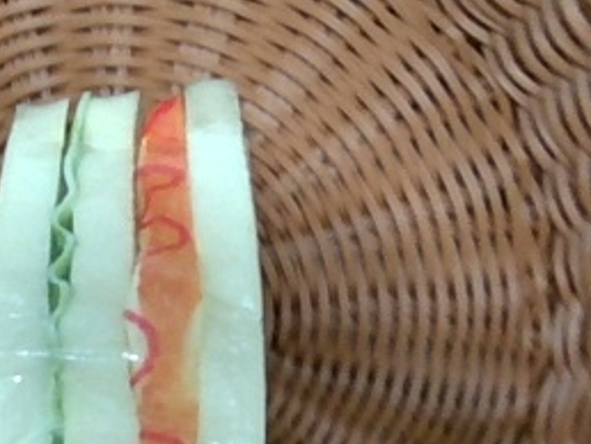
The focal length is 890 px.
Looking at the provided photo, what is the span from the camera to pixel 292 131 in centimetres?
23.2

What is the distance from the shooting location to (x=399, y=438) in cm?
23.9

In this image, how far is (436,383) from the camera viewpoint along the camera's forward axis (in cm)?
23.8

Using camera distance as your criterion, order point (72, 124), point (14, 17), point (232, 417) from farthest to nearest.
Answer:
point (14, 17), point (72, 124), point (232, 417)

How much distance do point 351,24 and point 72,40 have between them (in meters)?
0.070

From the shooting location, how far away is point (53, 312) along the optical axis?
0.148 m

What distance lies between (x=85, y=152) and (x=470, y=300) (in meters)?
0.115

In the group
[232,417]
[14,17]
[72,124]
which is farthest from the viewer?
[14,17]

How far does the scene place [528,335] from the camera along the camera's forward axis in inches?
9.40

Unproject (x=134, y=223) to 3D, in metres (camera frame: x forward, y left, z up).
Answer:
(0.158, 0.029, 0.000)

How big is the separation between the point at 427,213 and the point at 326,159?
0.029 metres

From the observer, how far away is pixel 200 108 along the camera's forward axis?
0.578 feet

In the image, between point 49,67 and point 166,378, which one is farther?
point 49,67

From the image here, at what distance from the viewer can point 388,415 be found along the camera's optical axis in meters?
0.238

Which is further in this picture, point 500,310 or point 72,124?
point 500,310

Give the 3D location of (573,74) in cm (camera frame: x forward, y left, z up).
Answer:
(21.5, -6.2, 3.2)

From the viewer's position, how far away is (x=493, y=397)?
240 millimetres

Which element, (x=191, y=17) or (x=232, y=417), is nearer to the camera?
(x=232, y=417)

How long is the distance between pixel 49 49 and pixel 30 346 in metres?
0.108

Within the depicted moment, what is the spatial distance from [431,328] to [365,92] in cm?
6.3

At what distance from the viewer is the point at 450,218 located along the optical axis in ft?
0.773

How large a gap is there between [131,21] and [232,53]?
0.027m

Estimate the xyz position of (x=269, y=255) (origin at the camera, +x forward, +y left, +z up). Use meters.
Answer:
(0.235, 0.007, -0.009)
